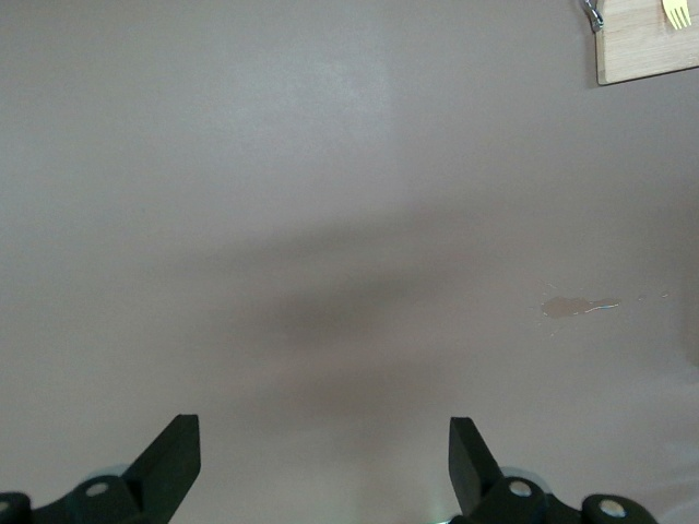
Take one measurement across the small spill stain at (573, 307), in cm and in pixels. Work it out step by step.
Actual span ≈ 10.0 cm
Edge pixels: (542, 307), (611, 307)
Span in the image = 611 − 542 = 69 px
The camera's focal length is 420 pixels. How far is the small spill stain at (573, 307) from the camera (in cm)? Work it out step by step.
Depth = focal length × actual span / span in the image = 420 × 10.0 / 69 = 60.9 cm
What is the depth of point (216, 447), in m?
0.603
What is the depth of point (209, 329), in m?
0.556
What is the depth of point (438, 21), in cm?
47.7
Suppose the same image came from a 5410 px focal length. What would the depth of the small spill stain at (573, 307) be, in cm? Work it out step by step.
Depth = focal length × actual span / span in the image = 5410 × 10.0 / 69 = 784.1 cm
